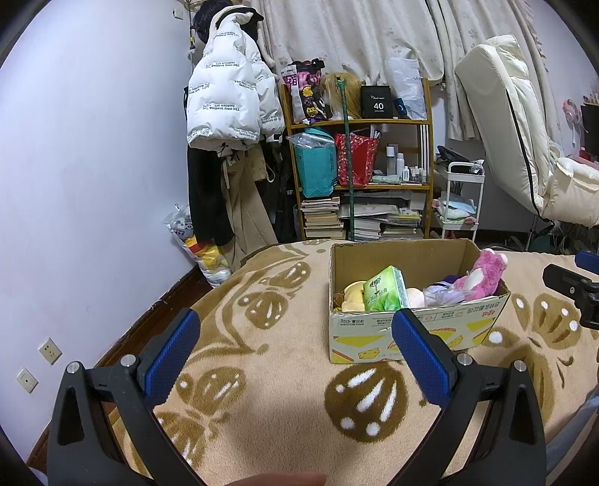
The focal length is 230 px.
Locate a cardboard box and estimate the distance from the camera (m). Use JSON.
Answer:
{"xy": [455, 328], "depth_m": 0.226}

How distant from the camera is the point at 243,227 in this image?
1.159 meters

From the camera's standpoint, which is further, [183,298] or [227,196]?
[183,298]

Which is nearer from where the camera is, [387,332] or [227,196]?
[387,332]

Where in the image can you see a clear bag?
[444, 295]

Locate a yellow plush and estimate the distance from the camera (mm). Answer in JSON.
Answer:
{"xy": [354, 295], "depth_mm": 314}

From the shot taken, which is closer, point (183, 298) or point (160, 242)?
point (160, 242)

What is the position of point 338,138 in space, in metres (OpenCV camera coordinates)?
(0.196, -0.490, 0.984)

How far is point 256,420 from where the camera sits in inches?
8.76

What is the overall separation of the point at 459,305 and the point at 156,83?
1.430 metres

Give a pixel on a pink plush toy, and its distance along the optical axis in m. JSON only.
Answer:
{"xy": [483, 275], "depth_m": 0.221}

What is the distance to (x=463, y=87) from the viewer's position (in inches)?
30.17

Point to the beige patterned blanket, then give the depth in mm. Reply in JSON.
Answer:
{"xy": [262, 374], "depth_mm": 286}

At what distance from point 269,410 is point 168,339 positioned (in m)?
0.235

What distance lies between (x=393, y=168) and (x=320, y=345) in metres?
1.033

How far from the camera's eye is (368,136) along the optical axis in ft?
3.146

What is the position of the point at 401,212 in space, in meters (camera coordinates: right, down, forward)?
(0.547, -0.167, 1.110)

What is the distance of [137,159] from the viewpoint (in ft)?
2.749

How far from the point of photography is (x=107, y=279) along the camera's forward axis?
747 mm

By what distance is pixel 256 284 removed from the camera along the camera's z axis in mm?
499

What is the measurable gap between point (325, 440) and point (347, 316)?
0.510 feet

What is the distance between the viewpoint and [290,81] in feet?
2.858

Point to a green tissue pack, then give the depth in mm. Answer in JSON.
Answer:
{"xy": [386, 290], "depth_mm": 259}
